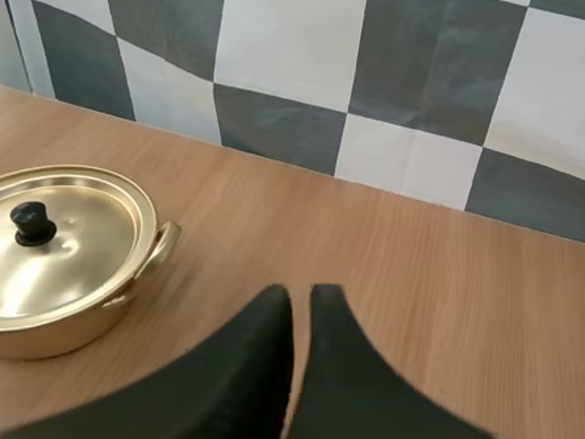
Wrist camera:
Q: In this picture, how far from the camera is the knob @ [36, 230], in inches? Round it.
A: 15 in
